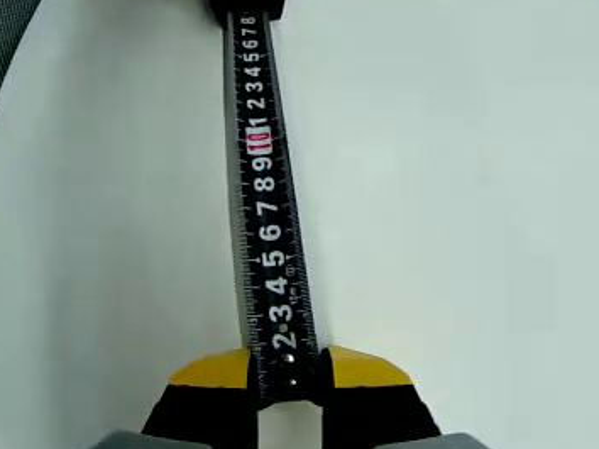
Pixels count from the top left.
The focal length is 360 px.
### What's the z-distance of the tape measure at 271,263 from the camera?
about 127 millimeters

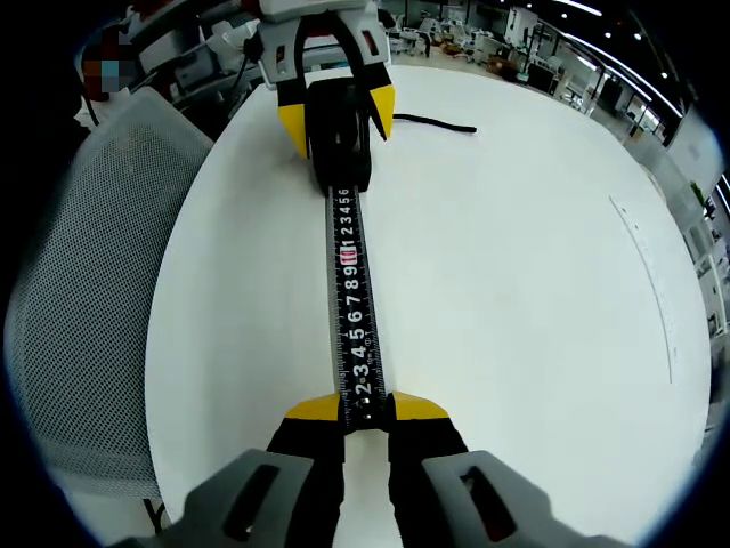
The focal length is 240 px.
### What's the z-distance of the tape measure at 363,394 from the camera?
about 114 millimeters

